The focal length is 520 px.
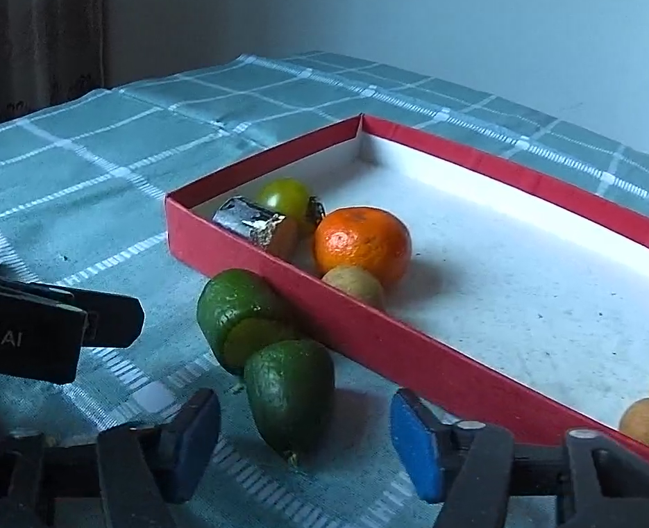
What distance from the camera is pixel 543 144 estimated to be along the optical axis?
0.488 meters

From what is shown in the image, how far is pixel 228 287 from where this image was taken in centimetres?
19.4

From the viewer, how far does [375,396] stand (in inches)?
7.62

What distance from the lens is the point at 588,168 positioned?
1.456 ft

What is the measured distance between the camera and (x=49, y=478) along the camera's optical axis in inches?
2.91

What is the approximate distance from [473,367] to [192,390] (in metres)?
0.102

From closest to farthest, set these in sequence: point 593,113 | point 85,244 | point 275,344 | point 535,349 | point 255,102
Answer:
1. point 275,344
2. point 535,349
3. point 85,244
4. point 255,102
5. point 593,113

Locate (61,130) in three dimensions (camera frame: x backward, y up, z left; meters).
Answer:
(-0.404, 0.119, 0.229)

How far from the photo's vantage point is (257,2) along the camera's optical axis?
0.889 metres

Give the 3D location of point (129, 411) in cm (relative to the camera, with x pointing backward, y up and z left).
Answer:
(-17.4, -5.3, 7.0)

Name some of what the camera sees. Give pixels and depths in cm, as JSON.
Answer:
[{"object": "orange", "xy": [364, 244], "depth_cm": 22.5}, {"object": "red tray", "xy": [380, 349], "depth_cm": 19.2}]

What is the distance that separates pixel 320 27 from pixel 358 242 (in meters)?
0.770

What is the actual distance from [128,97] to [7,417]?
0.396 metres

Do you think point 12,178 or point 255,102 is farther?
point 255,102

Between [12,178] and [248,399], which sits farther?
[12,178]

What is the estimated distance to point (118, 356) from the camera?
0.196m

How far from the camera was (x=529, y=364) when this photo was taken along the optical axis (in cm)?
21.6

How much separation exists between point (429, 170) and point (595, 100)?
0.584m
